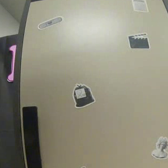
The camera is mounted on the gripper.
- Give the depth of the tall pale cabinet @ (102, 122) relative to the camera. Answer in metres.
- roughly 0.343m
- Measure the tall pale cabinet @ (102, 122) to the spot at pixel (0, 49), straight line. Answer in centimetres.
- roughly 113.5cm
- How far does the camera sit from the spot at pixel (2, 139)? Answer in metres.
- roughly 0.849m
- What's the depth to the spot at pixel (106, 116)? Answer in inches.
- roughly 13.6in
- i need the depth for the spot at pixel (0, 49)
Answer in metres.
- roughly 1.180m
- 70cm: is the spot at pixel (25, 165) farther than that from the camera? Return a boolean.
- false
